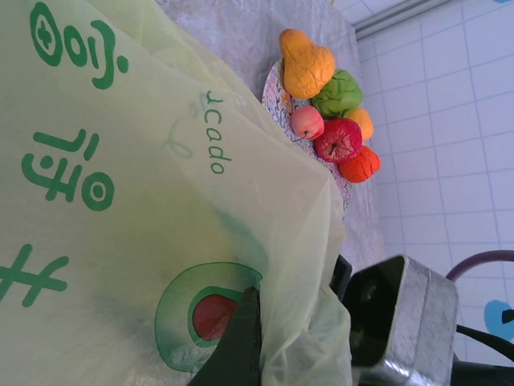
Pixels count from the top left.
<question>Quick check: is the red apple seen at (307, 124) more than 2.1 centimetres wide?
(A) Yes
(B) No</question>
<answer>A</answer>
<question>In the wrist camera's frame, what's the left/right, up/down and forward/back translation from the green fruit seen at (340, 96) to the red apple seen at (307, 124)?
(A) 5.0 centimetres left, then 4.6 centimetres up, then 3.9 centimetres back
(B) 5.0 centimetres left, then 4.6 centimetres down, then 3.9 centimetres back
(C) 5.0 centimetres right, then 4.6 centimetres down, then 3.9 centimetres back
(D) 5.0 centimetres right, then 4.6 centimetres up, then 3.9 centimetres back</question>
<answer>B</answer>
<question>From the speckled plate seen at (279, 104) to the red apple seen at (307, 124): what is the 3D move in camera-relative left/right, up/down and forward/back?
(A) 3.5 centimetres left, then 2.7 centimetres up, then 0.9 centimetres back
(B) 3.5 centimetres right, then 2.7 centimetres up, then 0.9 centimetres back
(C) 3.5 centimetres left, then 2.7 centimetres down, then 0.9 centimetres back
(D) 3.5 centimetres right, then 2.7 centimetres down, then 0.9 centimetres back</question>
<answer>D</answer>
